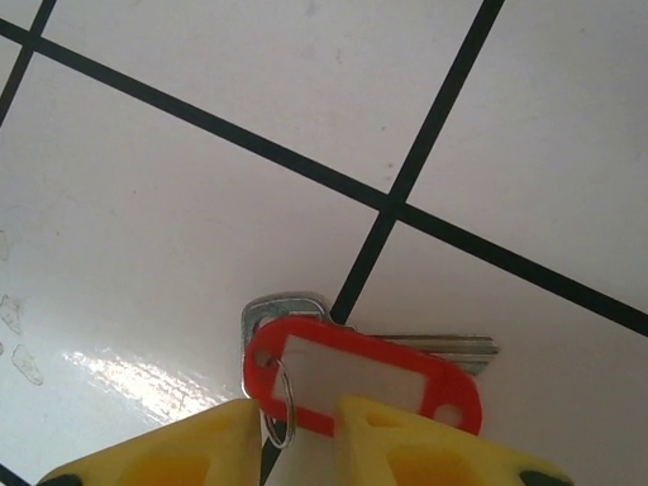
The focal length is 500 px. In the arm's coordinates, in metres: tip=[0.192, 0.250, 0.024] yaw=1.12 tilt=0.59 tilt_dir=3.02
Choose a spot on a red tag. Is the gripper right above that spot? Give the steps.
Red tag: pixel (387, 376)
Where the gripper would land: (309, 406)
Error right in the picture ≈ 0.016 m
Error up in the picture ≈ 0.006 m
Picture right, in the arm's axes = (cos(yaw), sin(yaw)) = (cos(1.12), sin(1.12)) = (0.436, 0.900)
Picture up, in the arm's axes = (-sin(yaw), cos(yaw)) = (-0.900, 0.436)
Move = error right * picture right + error up * picture up = 0.016 * (0.436, 0.900) + 0.006 * (-0.900, 0.436) = (0.002, 0.017) m
Target = tip + move = (0.192, 0.250) + (0.002, 0.017) = (0.194, 0.267) m
Length of the move = sqrt(0.002^2 + 0.017^2) = 0.017 m
Lined up (within 0.02 m)? 0.017 < 0.02, so yes
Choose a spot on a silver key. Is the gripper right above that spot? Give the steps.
Silver key: pixel (444, 346)
Where the gripper would land: (309, 406)
Error right in the picture ≈ 0.028 m
Error up in the picture ≈ 0.013 m
Picture right, in the arm's axes = (cos(yaw), sin(yaw)) = (cos(1.12), sin(1.12)) = (0.436, 0.900)
Picture up, in the arm's axes = (-sin(yaw), cos(yaw)) = (-0.900, 0.436)
Move = error right * picture right + error up * picture up = 0.028 * (0.436, 0.900) + 0.013 * (-0.900, 0.436) = (0.001, 0.031) m
Target = tip + move = (0.192, 0.250) + (0.001, 0.031) = (0.193, 0.281) m
Length of the move = sqrt(0.001^2 + 0.031^2) = 0.031 m
Lined up (within 0.02 m)? 0.031 >= 0.02, so no
